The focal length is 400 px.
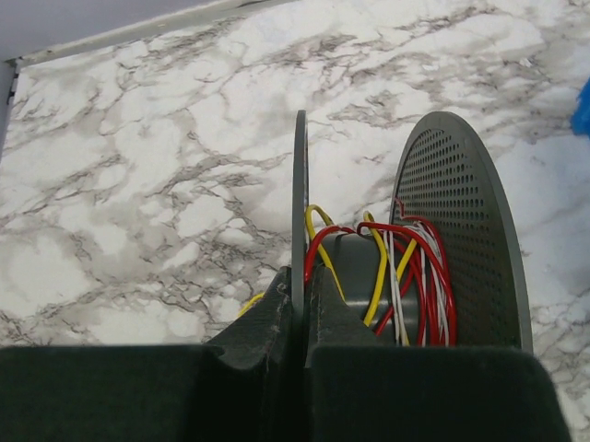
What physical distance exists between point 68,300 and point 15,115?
0.877ft

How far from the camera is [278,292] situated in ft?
0.373

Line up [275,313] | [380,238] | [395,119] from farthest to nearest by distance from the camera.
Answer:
[395,119], [380,238], [275,313]

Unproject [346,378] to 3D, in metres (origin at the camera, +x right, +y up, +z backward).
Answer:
(0.004, -0.013, -0.032)

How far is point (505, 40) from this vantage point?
1.218ft

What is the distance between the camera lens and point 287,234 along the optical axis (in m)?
0.367

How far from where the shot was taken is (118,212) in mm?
428

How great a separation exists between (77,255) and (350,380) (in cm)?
45.2

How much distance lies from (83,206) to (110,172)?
4.5 cm

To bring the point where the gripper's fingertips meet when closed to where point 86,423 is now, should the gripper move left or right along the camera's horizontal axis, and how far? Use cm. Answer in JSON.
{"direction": "left", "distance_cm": 2.0}

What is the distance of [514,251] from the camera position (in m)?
0.114

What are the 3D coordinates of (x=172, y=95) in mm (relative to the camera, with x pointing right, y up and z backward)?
(-136, 142, -461)

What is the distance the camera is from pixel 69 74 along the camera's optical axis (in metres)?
0.519

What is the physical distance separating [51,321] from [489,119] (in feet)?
1.510

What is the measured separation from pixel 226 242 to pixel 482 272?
0.928ft

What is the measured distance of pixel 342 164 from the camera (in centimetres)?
37.5

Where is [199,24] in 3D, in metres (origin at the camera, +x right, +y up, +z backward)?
(-0.113, 0.236, -0.489)

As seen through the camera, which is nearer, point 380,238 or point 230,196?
point 380,238

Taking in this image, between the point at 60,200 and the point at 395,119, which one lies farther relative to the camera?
the point at 60,200

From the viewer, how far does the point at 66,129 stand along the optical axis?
0.488 m

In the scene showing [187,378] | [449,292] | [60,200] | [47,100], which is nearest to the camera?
[187,378]

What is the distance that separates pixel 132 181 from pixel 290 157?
17.4 cm

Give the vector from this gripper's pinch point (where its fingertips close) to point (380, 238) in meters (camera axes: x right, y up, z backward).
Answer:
(0.034, 0.012, -0.029)

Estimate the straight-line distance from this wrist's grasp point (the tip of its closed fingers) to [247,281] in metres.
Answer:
0.222

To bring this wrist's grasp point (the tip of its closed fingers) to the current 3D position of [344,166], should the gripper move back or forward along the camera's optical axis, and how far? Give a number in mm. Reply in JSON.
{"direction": "forward", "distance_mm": 225}

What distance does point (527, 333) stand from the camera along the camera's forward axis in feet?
0.350

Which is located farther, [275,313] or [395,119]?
[395,119]
